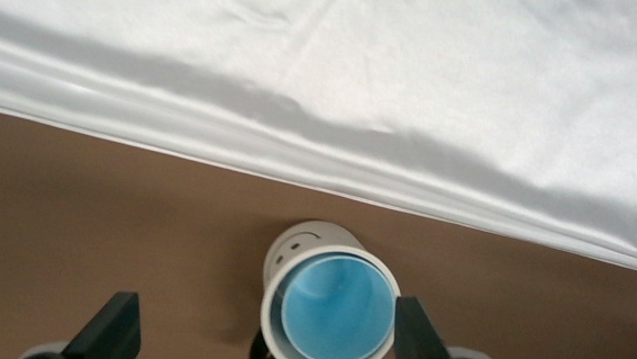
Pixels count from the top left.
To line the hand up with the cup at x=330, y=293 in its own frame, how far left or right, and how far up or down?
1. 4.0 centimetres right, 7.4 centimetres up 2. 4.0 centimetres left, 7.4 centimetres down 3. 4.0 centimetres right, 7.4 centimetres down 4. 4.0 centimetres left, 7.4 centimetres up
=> 3.
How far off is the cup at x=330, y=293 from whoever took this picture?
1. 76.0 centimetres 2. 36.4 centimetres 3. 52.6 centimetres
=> 2.
